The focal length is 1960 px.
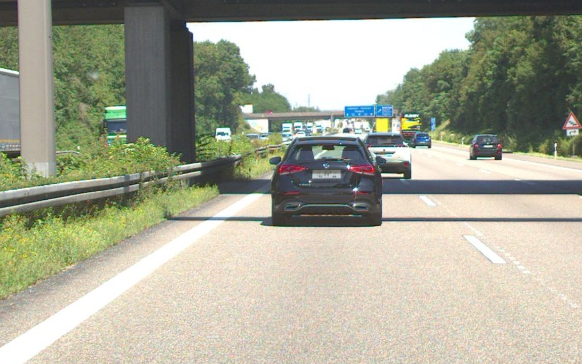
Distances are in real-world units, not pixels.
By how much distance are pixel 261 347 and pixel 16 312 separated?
10.7ft

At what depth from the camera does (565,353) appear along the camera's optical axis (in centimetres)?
1345

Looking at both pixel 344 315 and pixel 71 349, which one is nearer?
pixel 71 349

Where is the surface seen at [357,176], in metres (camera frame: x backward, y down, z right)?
(-29.12, -0.08, 0.99)

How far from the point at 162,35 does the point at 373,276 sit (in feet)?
94.9

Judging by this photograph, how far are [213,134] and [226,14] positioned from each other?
540cm

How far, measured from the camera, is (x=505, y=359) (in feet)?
43.1

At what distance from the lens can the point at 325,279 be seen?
19936 mm

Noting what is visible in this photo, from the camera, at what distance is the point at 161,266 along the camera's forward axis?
70.7 feet

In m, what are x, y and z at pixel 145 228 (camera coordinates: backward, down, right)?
(-28.27, 0.65, -2.09)

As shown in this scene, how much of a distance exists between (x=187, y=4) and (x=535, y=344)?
39.4 meters

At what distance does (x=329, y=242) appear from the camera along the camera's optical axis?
87.3 ft

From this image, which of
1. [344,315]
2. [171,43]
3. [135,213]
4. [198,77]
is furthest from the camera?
[198,77]

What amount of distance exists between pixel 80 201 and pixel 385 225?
4.88m

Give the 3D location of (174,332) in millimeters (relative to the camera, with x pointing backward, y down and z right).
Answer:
(-14847, 1126, -881)

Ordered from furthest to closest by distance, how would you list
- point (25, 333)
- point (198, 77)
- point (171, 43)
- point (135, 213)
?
point (198, 77) → point (171, 43) → point (135, 213) → point (25, 333)

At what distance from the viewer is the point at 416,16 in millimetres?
57547

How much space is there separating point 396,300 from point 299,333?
2857mm

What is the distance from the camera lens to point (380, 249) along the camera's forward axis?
82.2ft

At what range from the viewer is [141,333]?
14812 mm

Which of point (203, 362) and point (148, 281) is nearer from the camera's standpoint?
point (203, 362)

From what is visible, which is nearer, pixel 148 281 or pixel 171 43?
pixel 148 281

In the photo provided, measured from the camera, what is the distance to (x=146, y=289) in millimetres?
18889
